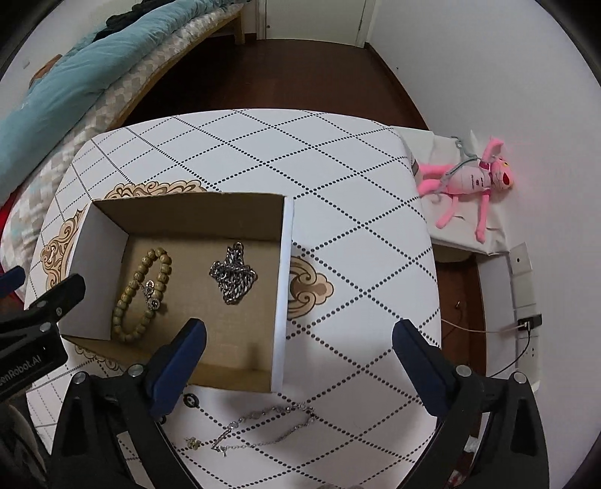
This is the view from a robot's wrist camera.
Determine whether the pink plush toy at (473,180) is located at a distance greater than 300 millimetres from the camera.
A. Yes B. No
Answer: A
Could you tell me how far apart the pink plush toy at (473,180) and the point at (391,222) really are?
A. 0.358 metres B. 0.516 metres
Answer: B
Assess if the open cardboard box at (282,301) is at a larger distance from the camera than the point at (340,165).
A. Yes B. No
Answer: B
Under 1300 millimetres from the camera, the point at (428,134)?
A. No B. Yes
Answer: B
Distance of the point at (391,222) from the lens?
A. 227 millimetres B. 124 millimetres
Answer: A
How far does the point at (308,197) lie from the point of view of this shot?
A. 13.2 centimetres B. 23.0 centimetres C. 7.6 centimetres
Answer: B
